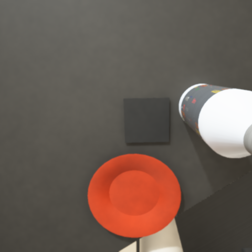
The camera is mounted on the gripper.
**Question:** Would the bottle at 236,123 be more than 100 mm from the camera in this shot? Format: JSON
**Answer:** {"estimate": true}

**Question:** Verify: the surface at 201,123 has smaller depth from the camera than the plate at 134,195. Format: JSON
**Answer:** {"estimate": true}

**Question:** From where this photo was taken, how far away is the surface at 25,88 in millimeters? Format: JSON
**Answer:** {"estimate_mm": 330}

